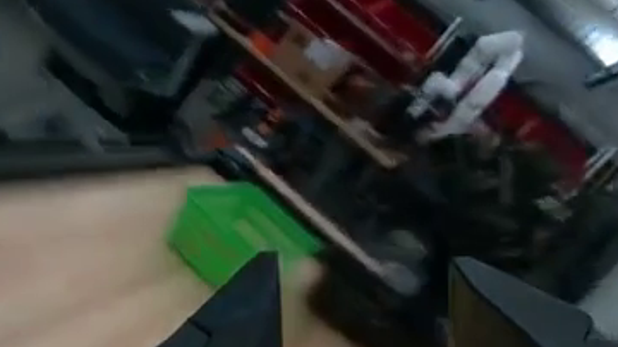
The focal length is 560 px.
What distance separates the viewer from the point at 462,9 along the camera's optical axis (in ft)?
12.840

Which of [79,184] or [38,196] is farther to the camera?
[79,184]

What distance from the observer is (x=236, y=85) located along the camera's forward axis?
3561mm

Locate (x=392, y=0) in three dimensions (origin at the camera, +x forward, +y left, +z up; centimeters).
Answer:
(400.0, -60.3, 123.9)

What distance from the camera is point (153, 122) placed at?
2971 mm

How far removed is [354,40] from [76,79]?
1999 mm

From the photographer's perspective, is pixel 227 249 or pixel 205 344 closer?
pixel 205 344

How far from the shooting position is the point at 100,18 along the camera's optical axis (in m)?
2.225

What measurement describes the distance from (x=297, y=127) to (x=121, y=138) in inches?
33.46

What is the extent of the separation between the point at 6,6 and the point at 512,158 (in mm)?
3413

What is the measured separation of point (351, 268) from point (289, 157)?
2078 mm

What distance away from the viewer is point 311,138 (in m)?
2.964

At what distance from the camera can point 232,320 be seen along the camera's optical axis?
74mm

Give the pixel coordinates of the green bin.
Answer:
(239, 231)

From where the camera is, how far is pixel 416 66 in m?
3.895

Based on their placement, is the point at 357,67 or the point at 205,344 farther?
the point at 357,67

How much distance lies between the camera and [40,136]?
2.254 metres

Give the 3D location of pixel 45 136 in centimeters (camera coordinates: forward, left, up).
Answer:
(227.1, 104.4, 14.5)
